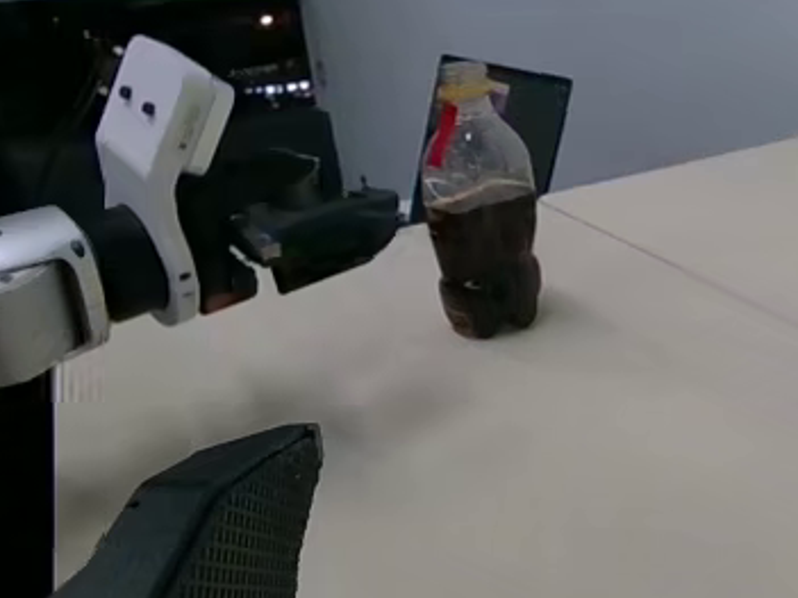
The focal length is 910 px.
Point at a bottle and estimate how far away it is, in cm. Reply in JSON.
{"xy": [478, 178], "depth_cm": 48.3}
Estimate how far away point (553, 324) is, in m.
0.533
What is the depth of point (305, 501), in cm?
9.8
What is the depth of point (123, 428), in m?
0.444
